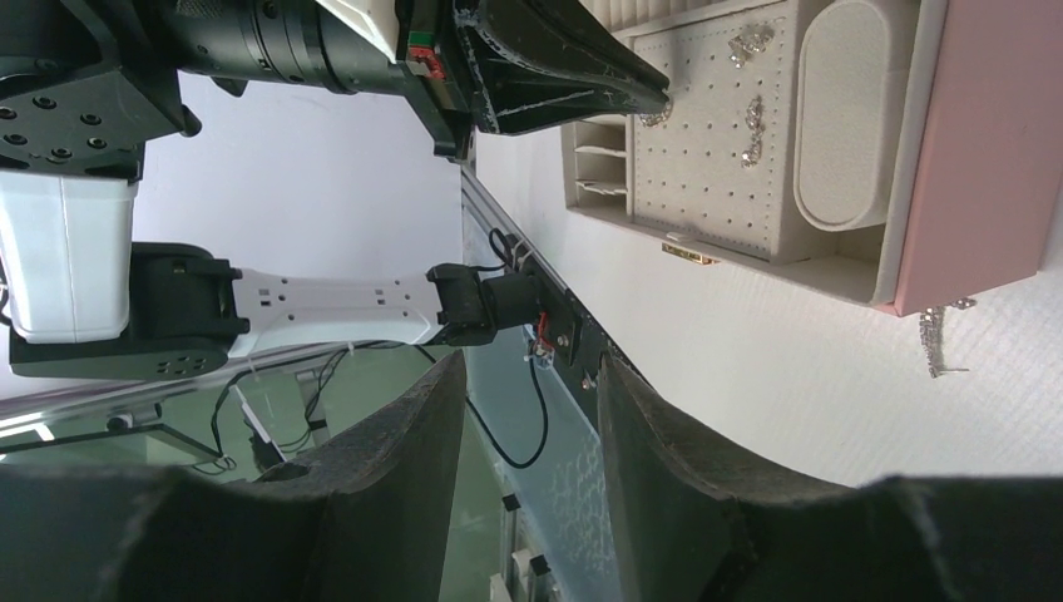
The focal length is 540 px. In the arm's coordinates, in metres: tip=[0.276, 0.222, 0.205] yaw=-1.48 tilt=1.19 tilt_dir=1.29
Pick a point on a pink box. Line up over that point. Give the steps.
Pink box: pixel (990, 157)
Going straight down, the gripper lands at: (829, 283)
Offset right in the image ≈ 0.013 m
Offset up in the image ≈ 0.044 m
Image right, in the arm's axes = (cos(yaw), sin(yaw)) = (cos(-1.48), sin(-1.48)) = (0.091, -0.996)
Image up, in the arm's axes = (-sin(yaw), cos(yaw)) = (0.996, 0.091)
Move = offset right * image right + offset up * image up = 0.013 * (0.091, -0.996) + 0.044 * (0.996, 0.091) = (0.045, -0.009) m
Target = tip + move = (0.276, 0.222) + (0.045, -0.009) = (0.321, 0.213) m
Length of the move = sqrt(0.045^2 + (-0.009)^2) = 0.046 m
Lined up before moving (within 0.02 m)? 0.046 >= 0.02, so no
